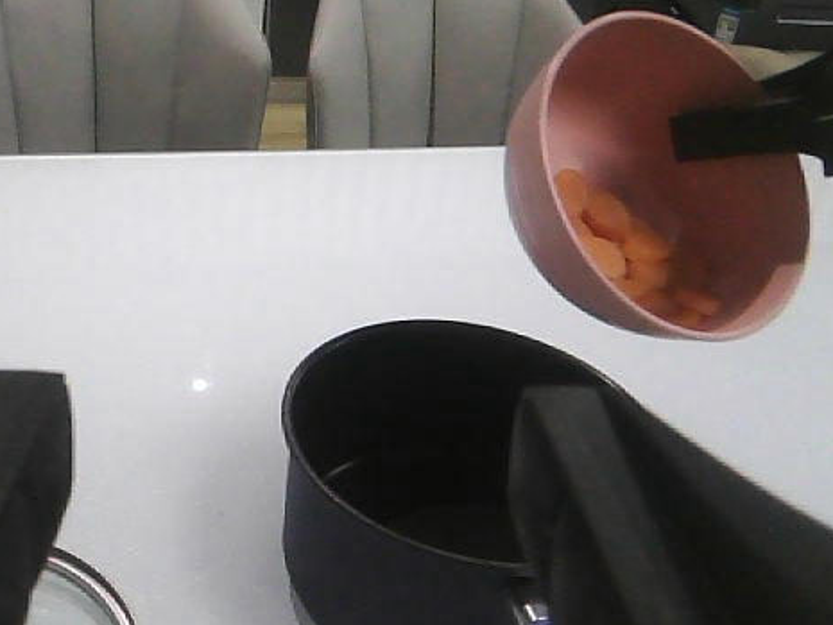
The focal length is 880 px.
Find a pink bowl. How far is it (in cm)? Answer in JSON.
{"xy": [595, 113], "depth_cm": 37.7}
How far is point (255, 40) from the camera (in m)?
1.26
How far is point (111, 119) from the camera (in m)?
1.34
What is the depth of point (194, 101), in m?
1.30
